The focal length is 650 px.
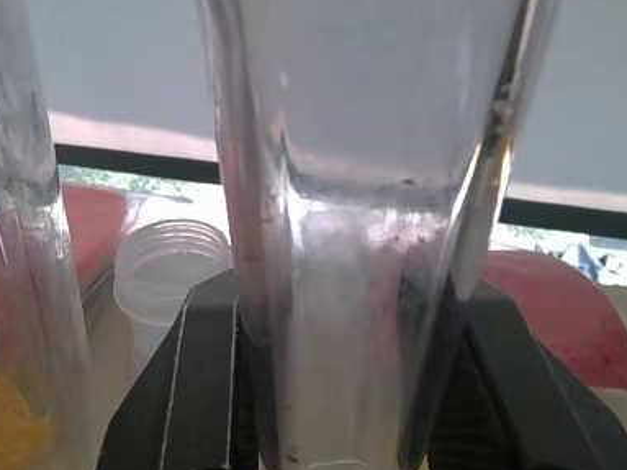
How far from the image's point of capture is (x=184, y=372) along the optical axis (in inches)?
2.54

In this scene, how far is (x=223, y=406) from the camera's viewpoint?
62 millimetres

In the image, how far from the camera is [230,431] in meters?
0.060

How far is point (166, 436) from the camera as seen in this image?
0.197 ft

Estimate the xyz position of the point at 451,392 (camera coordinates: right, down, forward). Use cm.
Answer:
(1.5, 1.7, 7.3)

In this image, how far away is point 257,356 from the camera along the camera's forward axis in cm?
7.4

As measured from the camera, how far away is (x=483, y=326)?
71mm

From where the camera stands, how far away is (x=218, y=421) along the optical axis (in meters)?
0.061

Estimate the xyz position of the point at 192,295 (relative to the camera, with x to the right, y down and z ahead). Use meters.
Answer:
(-0.014, 0.007, 0.073)

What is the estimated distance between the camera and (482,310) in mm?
73

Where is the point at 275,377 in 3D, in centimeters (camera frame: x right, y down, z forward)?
(-0.4, 1.6, 7.4)

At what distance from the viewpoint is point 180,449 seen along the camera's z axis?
5.9 centimetres
